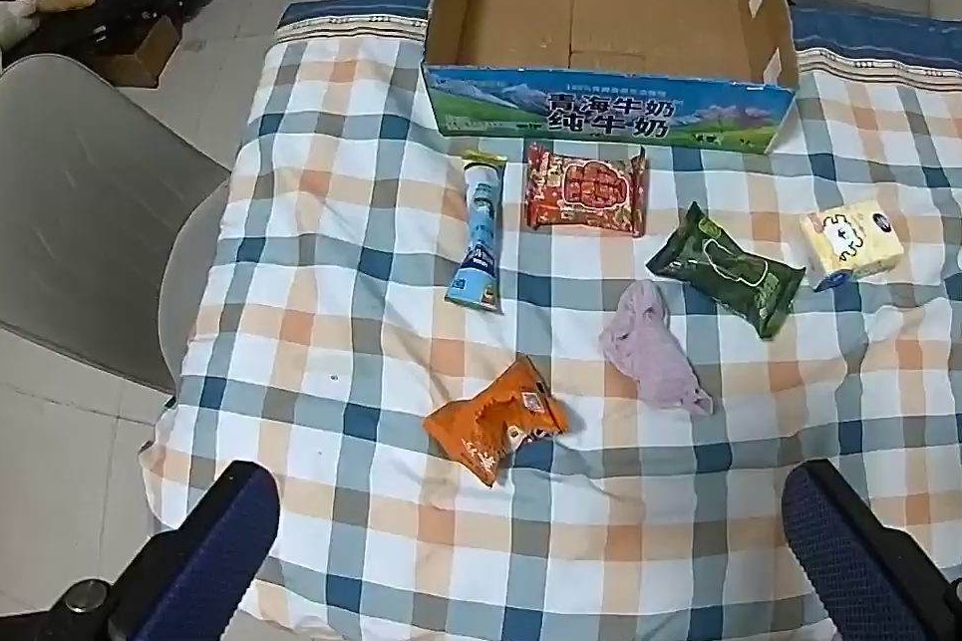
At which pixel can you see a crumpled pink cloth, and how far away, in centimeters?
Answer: (x=652, y=346), 48.1 centimetres
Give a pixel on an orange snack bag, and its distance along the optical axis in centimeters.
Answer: (x=497, y=421), 45.0 centimetres
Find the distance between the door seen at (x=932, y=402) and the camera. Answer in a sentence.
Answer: I don't see any door in this image.
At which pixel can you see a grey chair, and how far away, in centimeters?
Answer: (x=67, y=216), 67.4 centimetres
